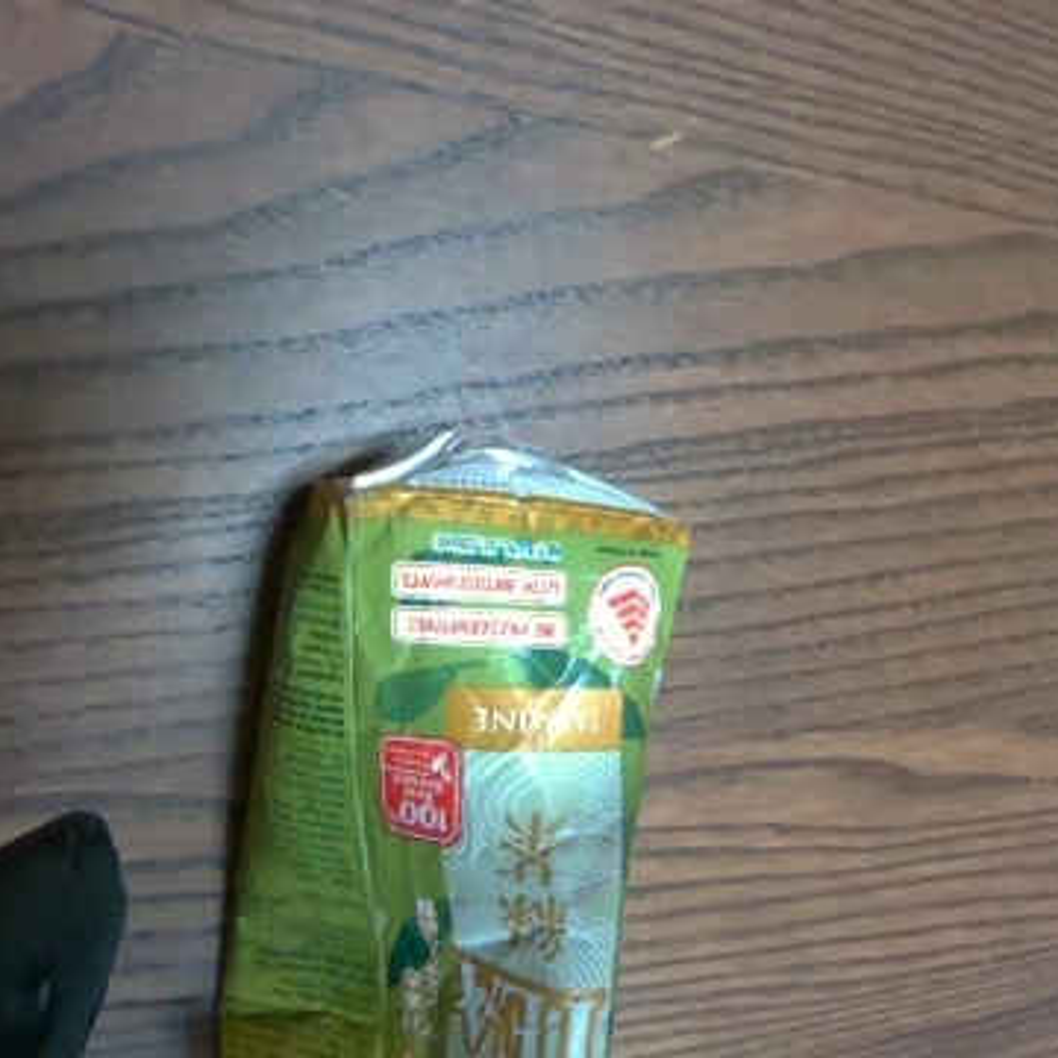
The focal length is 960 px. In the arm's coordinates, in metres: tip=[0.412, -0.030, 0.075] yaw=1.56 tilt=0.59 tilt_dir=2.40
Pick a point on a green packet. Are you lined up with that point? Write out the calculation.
Green packet: at (480, 589)
Spot straight below the gripper: (483, 770)
Error right in the image ≈ 0.000 m
Error up in the image ≈ 0.025 m
Image right, in the arm's axes = (cos(yaw), sin(yaw)) = (cos(1.56), sin(1.56)) = (0.011, 1.000)
Image up, in the arm's axes = (-sin(yaw), cos(yaw)) = (-1.000, 0.011)
Move = error right * image right + error up * image up = 0.000 * (0.011, 1.000) + 0.025 * (-1.000, 0.011) = (-0.025, 0.000) m
Target = tip + move = (0.412, -0.030) + (-0.025, 0.000) = (0.387, -0.030) m
Length of the move = sqrt((-0.025)^2 + 0.000^2) = 0.025 m
Lined up (within 0.02 m)? 0.025 >= 0.02, so no
